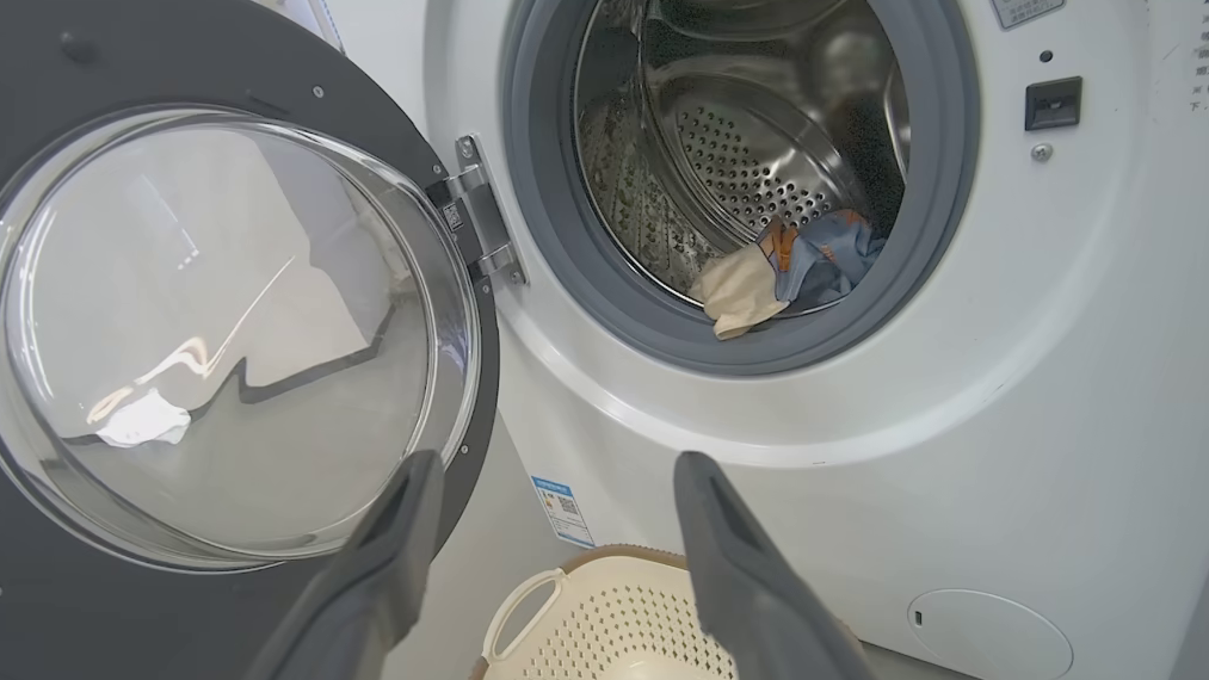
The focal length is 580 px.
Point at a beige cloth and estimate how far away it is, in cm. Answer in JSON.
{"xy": [734, 286], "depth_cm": 49.5}
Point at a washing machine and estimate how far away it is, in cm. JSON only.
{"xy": [192, 257], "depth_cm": 34.9}
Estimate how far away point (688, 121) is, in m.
0.625
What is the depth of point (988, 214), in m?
0.288
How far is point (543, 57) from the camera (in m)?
0.412
